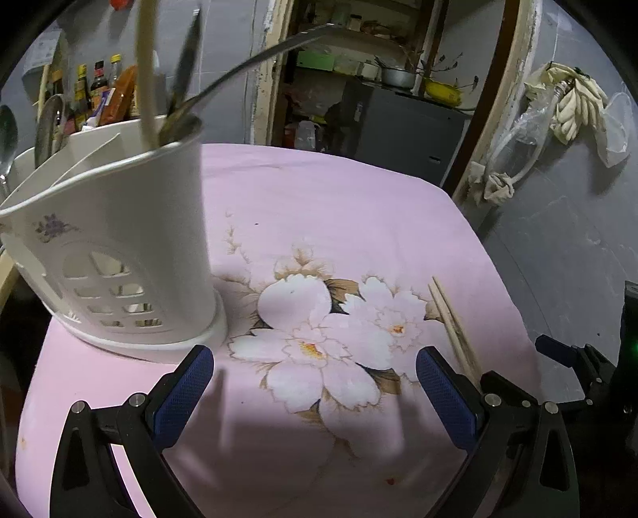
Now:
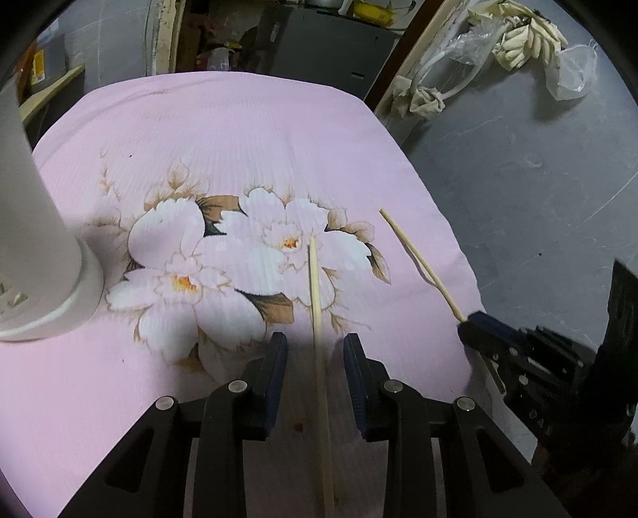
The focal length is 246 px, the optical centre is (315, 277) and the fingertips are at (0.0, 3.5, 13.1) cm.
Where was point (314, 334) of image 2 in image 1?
[418, 406]
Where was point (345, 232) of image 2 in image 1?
[440, 321]
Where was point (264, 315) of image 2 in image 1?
[378, 385]
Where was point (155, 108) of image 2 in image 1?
[273, 182]
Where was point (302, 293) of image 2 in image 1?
[407, 371]
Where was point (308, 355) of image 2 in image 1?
[409, 421]
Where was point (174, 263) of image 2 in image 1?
[302, 330]
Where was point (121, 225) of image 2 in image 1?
[251, 286]
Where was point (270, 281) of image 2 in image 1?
[383, 358]
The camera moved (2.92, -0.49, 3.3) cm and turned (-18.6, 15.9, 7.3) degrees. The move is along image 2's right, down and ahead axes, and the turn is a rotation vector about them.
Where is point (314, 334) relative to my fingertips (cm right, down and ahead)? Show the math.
Match in image 1: (418, 406)
Lens distortion: too large to triangulate
Depth by eye ≈ 13.2 cm
Right of the camera = (x - centre x) * depth / focal length = (314 - 315) * 13.2 / 246 = -0.1 cm
Down from the camera = (y - centre y) * depth / focal length = (334 - 277) * 13.2 / 246 = 3.1 cm
Offset = (right, down, depth) - fingertips = (-0.1, 3.1, 13.2) - (0.0, 3.5, 13.1) = (-0.1, -0.4, 0.1) cm
Between the fingers? yes
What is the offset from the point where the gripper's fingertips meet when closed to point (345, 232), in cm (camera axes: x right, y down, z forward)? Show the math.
Match in image 1: (440, 321)
Lens distortion: too large to triangulate
Depth by eye ≈ 18.1 cm
Right of the camera = (x - centre x) * depth / focal length = (345 - 315) * 18.1 / 246 = 2.2 cm
Down from the camera = (y - centre y) * depth / focal length = (232 - 277) * 18.1 / 246 = -3.3 cm
Offset = (right, down, depth) - fingertips = (2.2, -3.3, 18.1) - (0.0, 3.5, 13.1) = (2.2, -6.8, 5.0) cm
Between the fingers? no
